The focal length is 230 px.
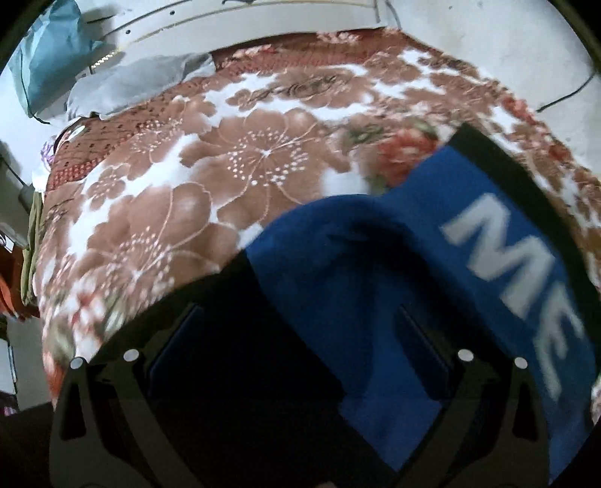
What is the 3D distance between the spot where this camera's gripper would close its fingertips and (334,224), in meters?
0.06

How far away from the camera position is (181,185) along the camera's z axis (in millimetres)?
236

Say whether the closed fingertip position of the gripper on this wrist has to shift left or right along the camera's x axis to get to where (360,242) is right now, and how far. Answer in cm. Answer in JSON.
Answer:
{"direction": "right", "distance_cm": 4.1}

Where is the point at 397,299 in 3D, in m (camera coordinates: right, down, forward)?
(0.067, 0.039, 0.147)

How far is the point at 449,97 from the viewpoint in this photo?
0.37 metres

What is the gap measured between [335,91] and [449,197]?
0.970ft

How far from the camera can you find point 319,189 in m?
0.24

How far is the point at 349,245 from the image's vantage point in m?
0.16

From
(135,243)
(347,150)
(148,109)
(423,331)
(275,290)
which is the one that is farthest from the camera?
(148,109)

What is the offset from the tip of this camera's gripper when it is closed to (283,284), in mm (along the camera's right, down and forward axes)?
(-12, -10, 17)

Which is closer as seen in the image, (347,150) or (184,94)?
(347,150)

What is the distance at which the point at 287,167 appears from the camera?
0.26 m

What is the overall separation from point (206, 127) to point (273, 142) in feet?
0.38

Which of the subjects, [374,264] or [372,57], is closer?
[374,264]

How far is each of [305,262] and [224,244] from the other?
0.10 m

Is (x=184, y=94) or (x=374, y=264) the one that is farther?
(x=184, y=94)

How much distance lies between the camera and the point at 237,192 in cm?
23.9

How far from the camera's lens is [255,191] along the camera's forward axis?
241 millimetres

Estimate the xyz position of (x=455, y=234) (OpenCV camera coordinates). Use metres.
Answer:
(0.134, -0.008, 0.167)

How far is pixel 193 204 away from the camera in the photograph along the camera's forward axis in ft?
0.73

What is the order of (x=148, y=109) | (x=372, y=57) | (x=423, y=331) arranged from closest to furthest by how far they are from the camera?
(x=423, y=331), (x=148, y=109), (x=372, y=57)

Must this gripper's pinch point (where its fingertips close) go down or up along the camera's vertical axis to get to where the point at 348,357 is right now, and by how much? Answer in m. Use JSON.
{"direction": "down", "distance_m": 0.035}

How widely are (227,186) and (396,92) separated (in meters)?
0.38

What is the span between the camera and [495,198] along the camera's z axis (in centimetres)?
18.2

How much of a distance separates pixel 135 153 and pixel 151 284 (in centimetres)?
23.4

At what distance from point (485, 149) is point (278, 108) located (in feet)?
1.04

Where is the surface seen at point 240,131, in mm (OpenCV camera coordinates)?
(-85, -158, 292)
